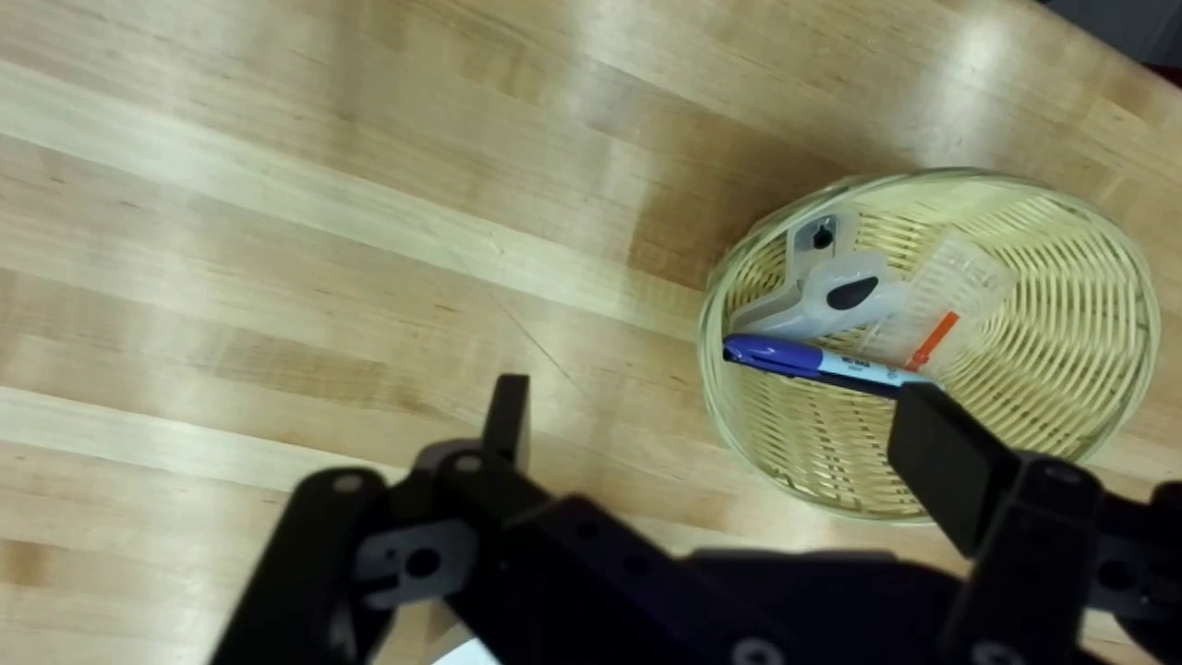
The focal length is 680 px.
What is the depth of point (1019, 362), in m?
0.364
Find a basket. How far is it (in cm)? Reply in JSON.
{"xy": [1048, 380], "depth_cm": 35.7}
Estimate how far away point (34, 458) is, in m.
0.295
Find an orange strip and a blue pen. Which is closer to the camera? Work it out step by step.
Orange strip: pixel (921, 356), depth ≈ 35.6 cm
Blue pen: pixel (790, 358), depth ≈ 31.3 cm
Comparison: 31.3 < 35.6
Closer to the camera: blue pen
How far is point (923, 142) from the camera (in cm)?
32.3
